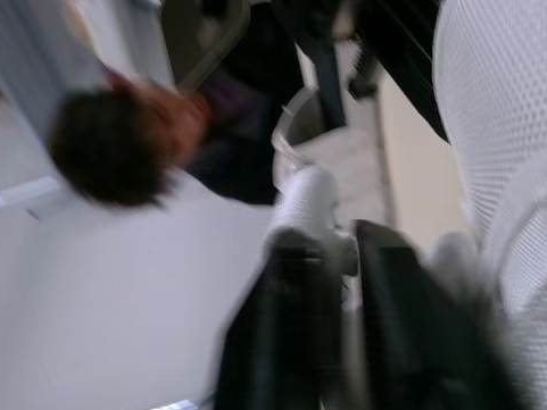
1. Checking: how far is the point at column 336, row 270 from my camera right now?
0.081 meters
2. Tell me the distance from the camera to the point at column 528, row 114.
0.067 meters
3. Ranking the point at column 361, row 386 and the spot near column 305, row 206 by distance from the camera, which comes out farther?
the spot near column 305, row 206
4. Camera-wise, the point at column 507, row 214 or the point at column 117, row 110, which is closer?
the point at column 507, row 214
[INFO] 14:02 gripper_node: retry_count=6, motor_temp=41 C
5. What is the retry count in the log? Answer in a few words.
6
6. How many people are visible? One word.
One
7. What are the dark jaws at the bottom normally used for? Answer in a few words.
gripping objects
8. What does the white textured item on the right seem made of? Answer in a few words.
mesh fabric
